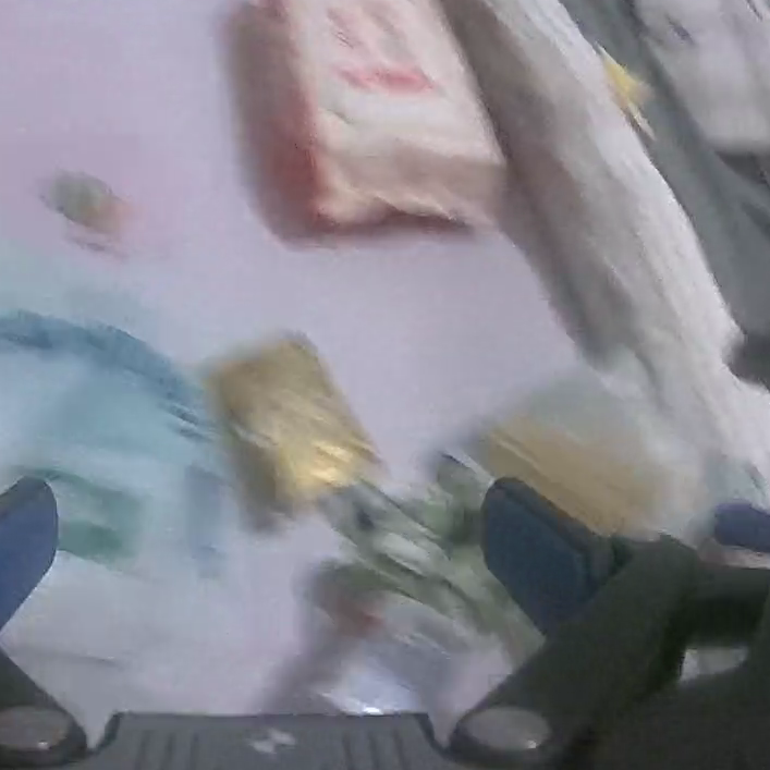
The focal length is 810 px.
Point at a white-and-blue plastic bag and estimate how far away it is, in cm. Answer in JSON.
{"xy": [1, 388], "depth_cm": 25.0}
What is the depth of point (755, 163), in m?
0.482
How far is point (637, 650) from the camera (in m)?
0.072
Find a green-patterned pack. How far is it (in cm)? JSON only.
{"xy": [426, 529], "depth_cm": 32.9}
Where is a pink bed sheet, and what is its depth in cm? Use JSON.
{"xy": [1, 105], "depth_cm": 43.0}
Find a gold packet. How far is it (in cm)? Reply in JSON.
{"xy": [295, 420], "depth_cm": 33.8}
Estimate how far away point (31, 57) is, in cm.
45.4
